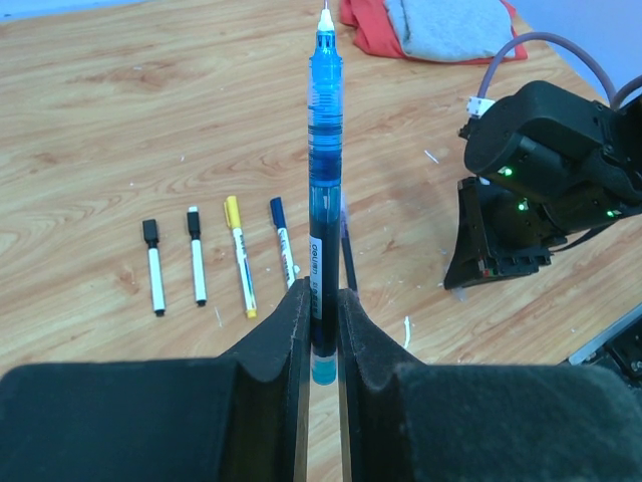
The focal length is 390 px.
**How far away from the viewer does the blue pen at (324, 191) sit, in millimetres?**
112 mm.

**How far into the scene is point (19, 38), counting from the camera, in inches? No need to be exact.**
20 in.

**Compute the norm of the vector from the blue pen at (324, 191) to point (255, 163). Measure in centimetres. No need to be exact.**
39 cm.

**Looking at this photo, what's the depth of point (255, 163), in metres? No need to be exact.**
0.48 m.

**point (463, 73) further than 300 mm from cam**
Yes.

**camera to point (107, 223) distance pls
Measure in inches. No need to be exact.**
16 in.

